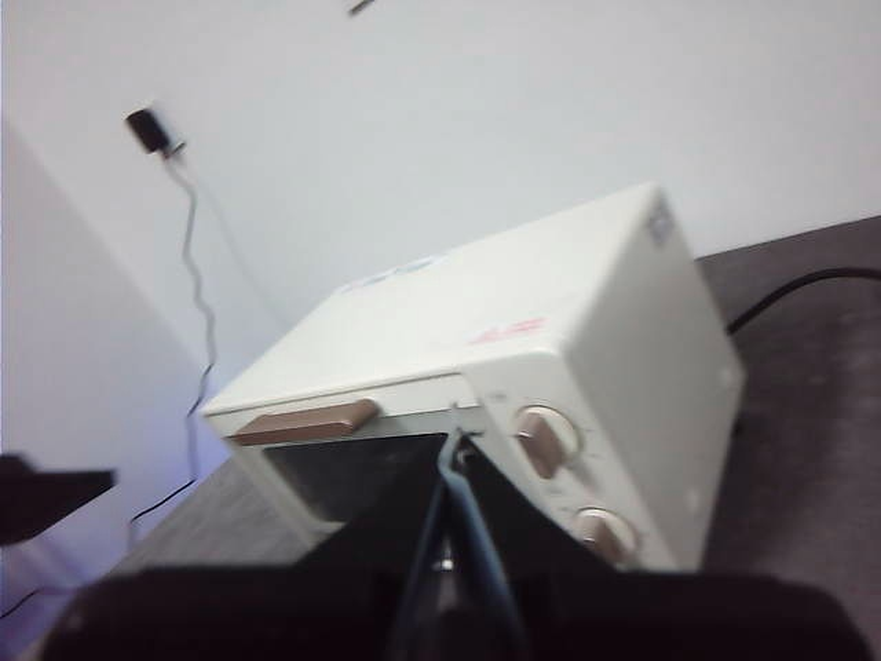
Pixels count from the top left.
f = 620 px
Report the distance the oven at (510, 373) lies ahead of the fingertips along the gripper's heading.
0.175 metres
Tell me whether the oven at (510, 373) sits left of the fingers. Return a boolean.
False
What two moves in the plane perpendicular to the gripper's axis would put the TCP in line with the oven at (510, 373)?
Right: 0.031 metres, then down: 0.066 metres
